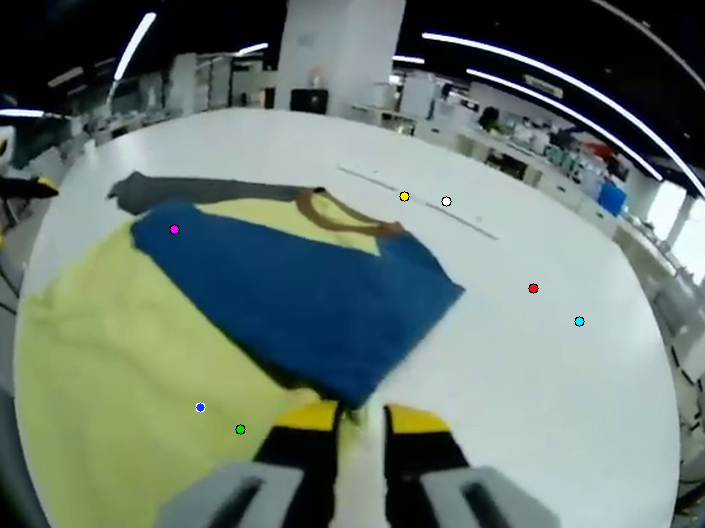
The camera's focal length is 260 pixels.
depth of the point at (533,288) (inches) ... 9.6
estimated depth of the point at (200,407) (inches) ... 4.2
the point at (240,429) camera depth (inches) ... 4.0
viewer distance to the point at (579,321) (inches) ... 8.2
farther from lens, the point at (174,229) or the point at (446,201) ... point at (446,201)
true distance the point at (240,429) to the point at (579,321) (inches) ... 13.0
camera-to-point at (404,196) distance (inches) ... 15.1
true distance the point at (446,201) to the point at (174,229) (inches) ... 14.9
